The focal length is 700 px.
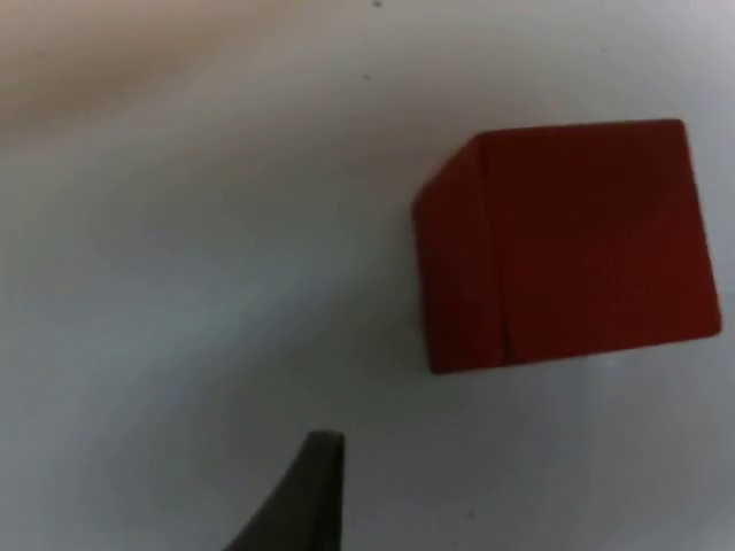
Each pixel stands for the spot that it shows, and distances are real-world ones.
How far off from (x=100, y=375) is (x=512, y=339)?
97 mm

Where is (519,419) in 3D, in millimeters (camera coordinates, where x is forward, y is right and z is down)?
(188, 41, 33)

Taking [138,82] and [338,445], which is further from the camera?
[138,82]

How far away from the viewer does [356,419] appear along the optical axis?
0.585ft

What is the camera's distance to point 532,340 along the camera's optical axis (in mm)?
141

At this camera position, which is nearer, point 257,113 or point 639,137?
point 639,137

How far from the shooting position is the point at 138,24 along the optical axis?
0.617 ft

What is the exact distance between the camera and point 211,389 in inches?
6.77

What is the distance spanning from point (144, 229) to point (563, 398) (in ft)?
0.393

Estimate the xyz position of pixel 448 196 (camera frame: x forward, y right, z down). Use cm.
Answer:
(16.6, 1.9, -2.3)

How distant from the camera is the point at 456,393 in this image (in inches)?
7.31

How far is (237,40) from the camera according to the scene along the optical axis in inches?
7.59

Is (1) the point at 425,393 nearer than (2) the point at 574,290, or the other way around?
(2) the point at 574,290

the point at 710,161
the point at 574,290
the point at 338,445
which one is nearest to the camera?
the point at 338,445

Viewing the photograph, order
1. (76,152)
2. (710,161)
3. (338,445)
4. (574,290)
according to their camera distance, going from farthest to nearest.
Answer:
(710,161) → (76,152) → (574,290) → (338,445)

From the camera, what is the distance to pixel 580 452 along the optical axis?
0.190m

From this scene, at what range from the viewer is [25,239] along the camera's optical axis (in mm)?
170

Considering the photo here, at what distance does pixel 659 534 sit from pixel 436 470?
0.213ft

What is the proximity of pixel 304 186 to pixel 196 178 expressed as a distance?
1.11 inches

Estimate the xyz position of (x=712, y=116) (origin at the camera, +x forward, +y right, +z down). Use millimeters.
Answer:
(222, 109, -56)

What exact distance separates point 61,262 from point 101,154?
0.030 metres

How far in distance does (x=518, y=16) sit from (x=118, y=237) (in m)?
0.134

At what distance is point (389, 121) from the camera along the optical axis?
0.198m
